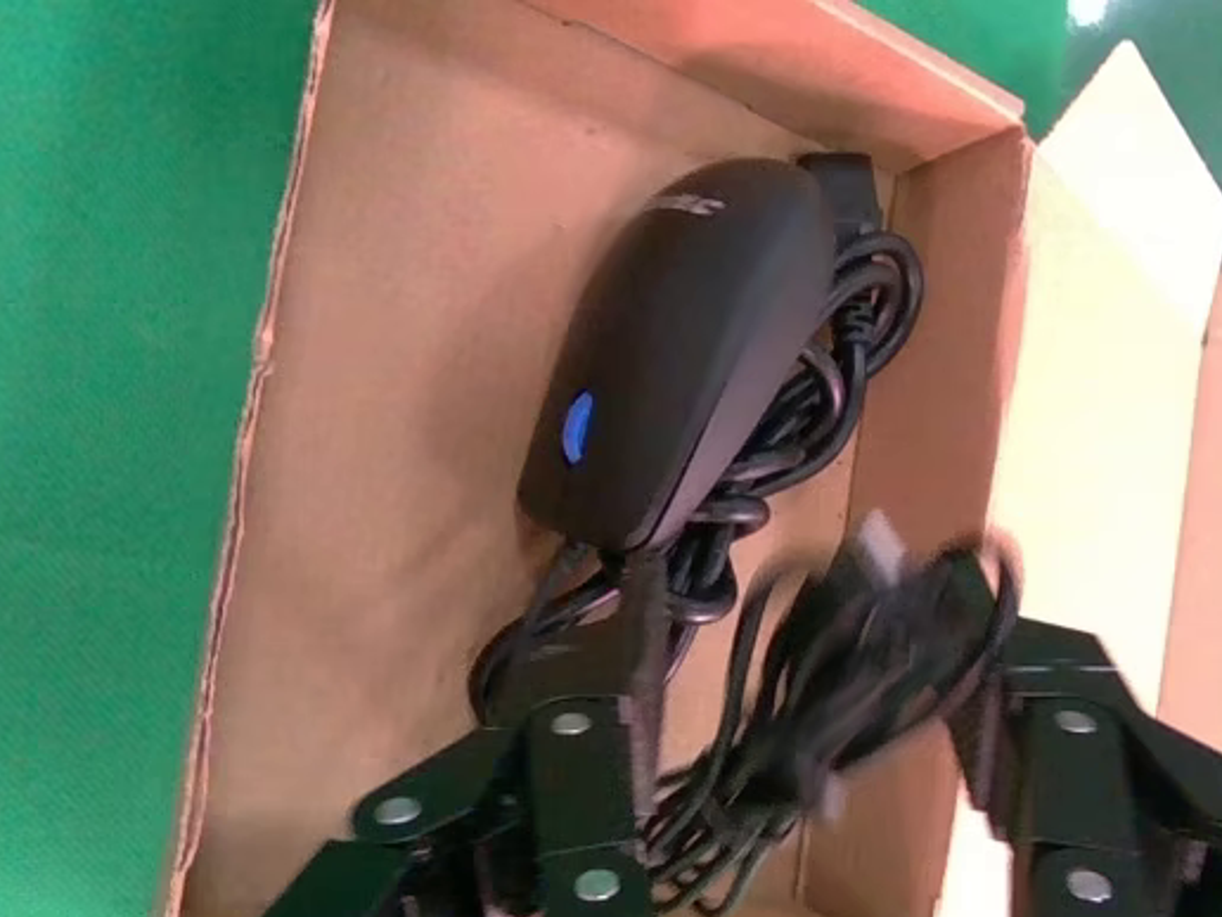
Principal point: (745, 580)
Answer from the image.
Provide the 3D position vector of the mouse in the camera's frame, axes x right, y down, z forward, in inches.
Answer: -0.3, -2.6, 9.2
